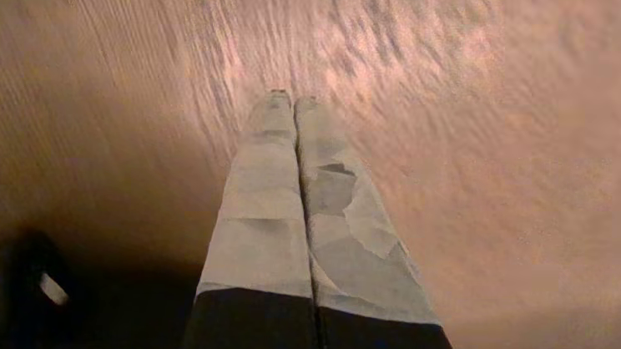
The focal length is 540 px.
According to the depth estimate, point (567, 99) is 0.593 metres from the camera.
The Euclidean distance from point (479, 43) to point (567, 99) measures 0.136 metres.
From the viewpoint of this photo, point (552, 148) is 0.642 metres away.
